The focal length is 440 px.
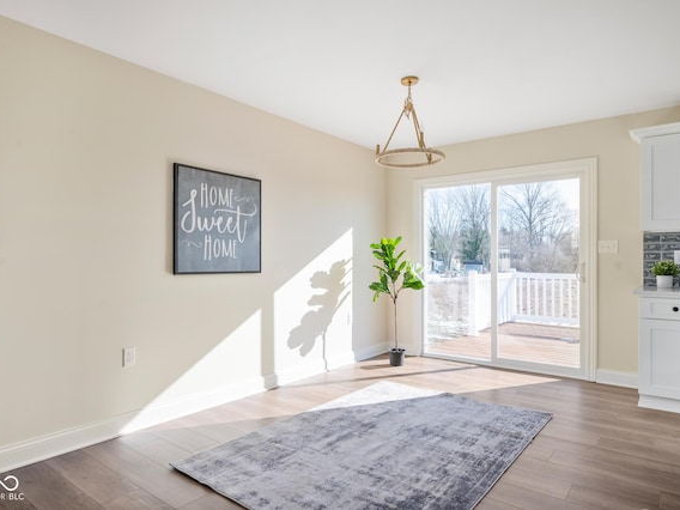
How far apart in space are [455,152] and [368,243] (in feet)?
4.86

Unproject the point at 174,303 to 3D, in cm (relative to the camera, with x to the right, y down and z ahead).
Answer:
(-124, 36, 336)

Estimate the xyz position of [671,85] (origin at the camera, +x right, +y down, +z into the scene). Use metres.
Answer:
(2.59, -1.32, 3.41)

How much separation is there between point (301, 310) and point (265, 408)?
1.16 m

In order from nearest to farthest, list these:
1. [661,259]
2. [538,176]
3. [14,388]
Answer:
[14,388], [661,259], [538,176]

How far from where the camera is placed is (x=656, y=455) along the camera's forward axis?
2630 millimetres

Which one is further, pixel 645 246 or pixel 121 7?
pixel 645 246

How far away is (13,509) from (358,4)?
3.03 meters

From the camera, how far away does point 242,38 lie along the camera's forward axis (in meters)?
2.76

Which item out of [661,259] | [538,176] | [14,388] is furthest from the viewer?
[538,176]

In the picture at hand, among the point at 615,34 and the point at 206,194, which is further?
the point at 206,194

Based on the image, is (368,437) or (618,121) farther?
(618,121)

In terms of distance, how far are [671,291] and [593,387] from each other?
44.8 inches

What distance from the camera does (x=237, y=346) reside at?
3.82 m

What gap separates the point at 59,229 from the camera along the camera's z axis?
9.05ft

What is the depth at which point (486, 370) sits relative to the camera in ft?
15.5

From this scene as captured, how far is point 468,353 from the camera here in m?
5.14

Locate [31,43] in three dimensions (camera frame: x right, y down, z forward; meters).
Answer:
(-1.81, -1.24, 2.66)

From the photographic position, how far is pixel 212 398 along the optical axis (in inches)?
141

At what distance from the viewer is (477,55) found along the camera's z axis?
2.94 meters

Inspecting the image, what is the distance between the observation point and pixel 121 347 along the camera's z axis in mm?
3047

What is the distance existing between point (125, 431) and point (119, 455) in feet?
1.15

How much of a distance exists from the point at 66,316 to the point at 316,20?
2.33m
